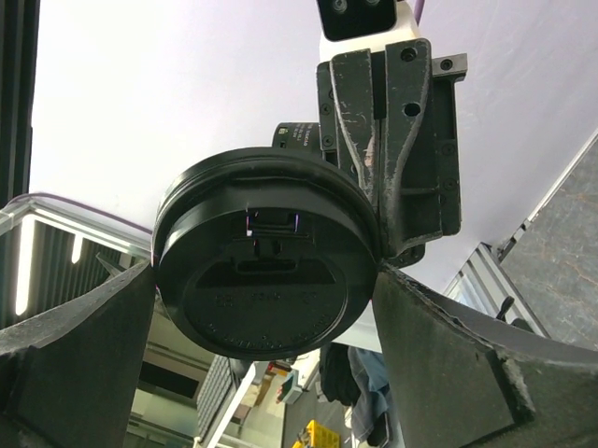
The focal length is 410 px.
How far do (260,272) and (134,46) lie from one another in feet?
2.294

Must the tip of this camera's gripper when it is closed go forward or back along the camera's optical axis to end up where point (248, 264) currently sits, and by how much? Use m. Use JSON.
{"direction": "back", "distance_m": 0.025}

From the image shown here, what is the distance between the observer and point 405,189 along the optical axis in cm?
21.1

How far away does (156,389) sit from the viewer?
5055 mm

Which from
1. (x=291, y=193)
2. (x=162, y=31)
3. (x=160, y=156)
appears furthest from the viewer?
(x=160, y=156)

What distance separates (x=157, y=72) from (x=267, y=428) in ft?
14.703

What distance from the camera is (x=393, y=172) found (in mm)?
176

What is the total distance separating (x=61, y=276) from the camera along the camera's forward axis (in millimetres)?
3830

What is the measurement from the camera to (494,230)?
0.812 metres

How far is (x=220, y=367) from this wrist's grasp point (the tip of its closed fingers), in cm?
84.2

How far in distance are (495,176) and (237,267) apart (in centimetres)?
75.1

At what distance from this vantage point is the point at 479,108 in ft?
2.339

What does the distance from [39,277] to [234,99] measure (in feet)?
11.844

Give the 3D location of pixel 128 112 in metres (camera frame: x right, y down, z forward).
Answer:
(-0.322, -0.211, 0.738)

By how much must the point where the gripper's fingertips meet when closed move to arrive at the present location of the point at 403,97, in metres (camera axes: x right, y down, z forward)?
(0.063, -0.078, 0.050)

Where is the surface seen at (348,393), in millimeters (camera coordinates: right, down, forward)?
(114, 402, 966)

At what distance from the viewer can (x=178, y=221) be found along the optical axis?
0.122 metres

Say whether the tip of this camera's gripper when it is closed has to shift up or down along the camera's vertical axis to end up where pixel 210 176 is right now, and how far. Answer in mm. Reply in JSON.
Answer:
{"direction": "up", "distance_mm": 32}

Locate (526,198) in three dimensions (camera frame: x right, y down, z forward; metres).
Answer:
(0.413, -0.047, 0.769)

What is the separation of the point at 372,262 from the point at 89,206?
0.861 meters

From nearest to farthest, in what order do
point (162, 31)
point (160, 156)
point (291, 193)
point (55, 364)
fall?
1. point (55, 364)
2. point (291, 193)
3. point (162, 31)
4. point (160, 156)

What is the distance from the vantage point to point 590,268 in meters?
0.564

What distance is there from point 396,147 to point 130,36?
0.660 m

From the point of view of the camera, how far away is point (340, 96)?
0.685ft

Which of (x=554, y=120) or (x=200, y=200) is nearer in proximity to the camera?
(x=200, y=200)

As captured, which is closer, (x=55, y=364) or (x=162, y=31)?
(x=55, y=364)

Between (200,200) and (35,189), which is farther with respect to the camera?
(35,189)
